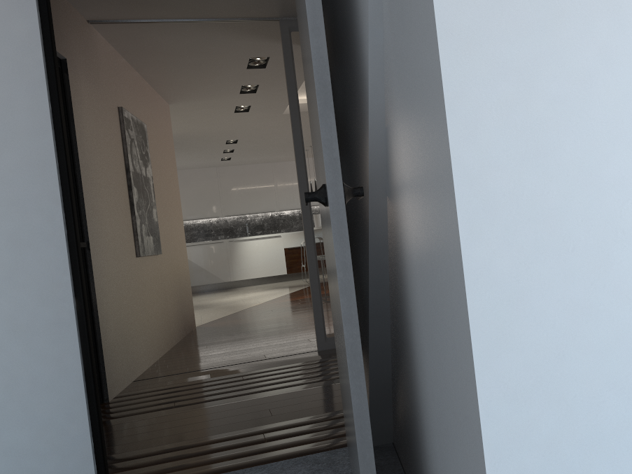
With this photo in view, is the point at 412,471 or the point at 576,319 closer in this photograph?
the point at 576,319

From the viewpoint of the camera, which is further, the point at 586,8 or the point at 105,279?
the point at 105,279

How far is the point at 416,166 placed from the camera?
1.25 m

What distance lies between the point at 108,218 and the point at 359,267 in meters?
2.69

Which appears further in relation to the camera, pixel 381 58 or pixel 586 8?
pixel 381 58

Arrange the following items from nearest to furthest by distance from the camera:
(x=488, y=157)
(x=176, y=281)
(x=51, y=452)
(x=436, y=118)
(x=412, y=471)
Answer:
(x=488, y=157) → (x=436, y=118) → (x=412, y=471) → (x=51, y=452) → (x=176, y=281)

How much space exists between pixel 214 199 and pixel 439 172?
475 inches

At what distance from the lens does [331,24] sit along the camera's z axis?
2116 millimetres

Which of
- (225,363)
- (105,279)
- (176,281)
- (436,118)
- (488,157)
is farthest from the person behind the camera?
(176,281)

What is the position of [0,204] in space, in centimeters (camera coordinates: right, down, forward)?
(-107, -11, 222)

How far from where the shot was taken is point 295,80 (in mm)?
4654

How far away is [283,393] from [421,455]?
1907mm

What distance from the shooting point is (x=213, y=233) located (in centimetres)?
1318

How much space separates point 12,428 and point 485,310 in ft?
6.20

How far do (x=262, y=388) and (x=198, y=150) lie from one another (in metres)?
7.43

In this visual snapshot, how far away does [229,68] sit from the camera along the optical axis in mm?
5851

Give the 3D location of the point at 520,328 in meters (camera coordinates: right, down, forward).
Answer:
(0.32, 0.14, 0.95)

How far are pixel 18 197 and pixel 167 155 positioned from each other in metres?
4.48

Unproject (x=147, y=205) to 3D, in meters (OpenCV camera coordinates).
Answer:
(-1.41, -0.26, 5.33)

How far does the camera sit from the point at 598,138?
3.13ft

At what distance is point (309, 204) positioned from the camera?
4657 millimetres

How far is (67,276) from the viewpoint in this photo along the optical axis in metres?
2.25

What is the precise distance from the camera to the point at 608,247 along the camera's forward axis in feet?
3.13
